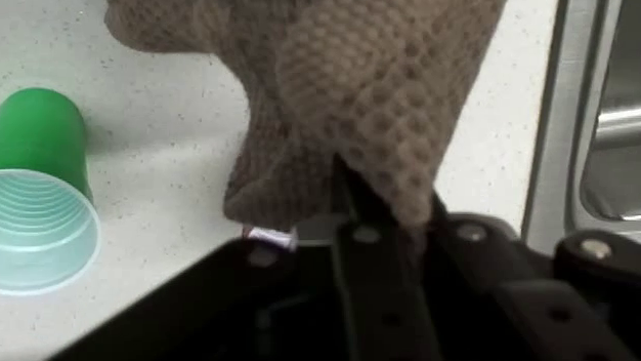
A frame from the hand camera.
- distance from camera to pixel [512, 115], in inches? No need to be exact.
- 23 in.
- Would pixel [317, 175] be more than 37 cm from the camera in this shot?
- No.
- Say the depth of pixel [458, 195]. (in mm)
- 616 mm.
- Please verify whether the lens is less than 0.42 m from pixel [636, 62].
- No.
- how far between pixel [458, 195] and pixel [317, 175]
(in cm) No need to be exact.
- 47 cm.
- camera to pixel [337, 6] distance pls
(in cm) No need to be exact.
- 14 cm.
